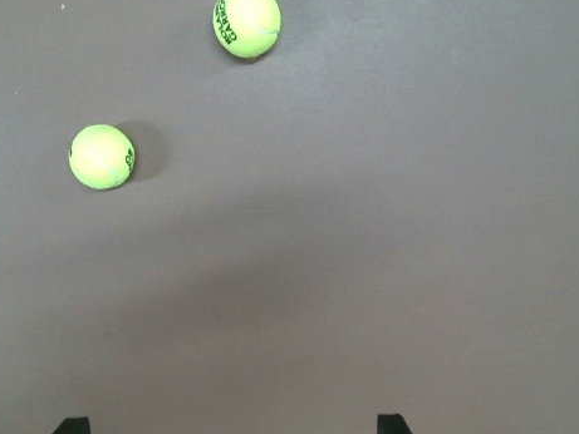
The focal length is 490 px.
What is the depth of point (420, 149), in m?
0.547
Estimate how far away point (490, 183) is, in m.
0.555
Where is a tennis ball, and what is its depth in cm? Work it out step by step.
Position in the image: (245, 11)
Opposite edges: (214, 20), (280, 20)
Span in pixels = 280 − 214 = 66 px
True span ≈ 6.5 cm
Distance from the camera = focal length × true span / span in pixels = 490 × 6.5 / 66 = 48.3 cm
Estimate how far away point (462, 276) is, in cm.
58.5
